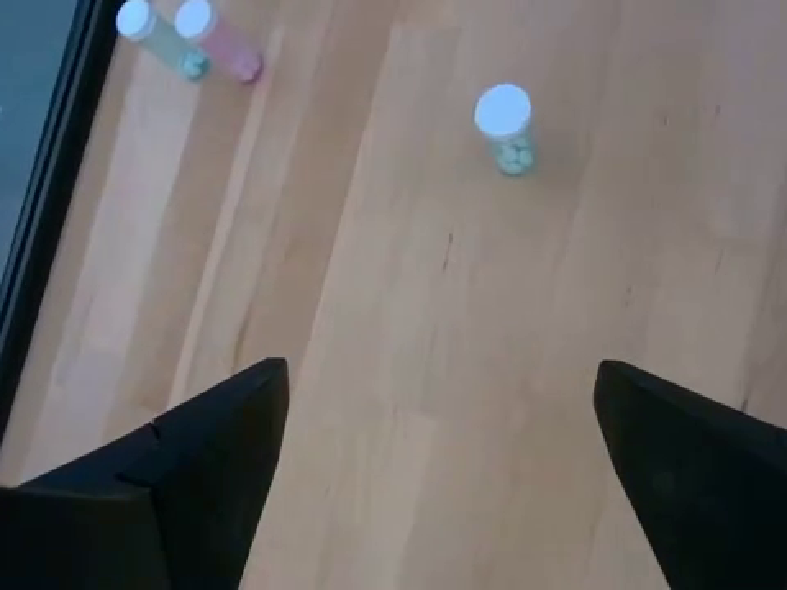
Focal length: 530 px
Reading the image from its left edge, does the small bottle located at (145, 27) come later than the white cap located at (505, 107)?
A: yes
B: no
=> B
If the white cap located at (505, 107) and the small bottle located at (145, 27) traded places, would the white cap located at (505, 107) then be on the right or left of the small bottle located at (145, 27) in the photo?
A: right
B: left
=> B
